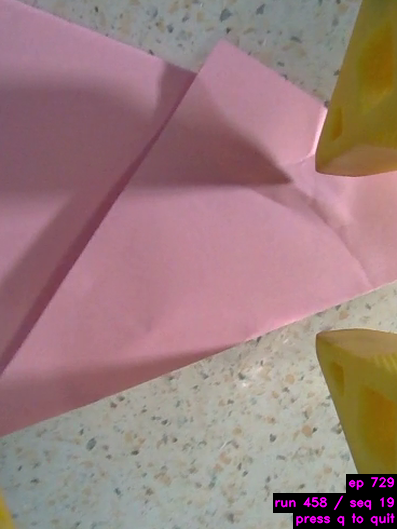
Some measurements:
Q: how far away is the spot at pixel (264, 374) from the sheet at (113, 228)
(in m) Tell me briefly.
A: It comes to 0.062m.
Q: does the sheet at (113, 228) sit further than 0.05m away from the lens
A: yes
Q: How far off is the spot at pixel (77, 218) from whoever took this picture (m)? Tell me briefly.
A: Roughly 0.110m.
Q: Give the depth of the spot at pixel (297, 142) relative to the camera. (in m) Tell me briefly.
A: The depth is 0.109m.
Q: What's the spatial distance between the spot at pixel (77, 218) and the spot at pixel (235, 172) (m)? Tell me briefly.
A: The distance is about 0.043m.
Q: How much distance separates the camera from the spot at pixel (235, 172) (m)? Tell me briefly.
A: It's about 0.110m away.
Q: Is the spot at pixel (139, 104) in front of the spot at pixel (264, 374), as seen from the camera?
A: yes
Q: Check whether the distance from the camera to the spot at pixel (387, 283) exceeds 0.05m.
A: yes
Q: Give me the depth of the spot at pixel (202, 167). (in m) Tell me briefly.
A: Maybe 0.109m.
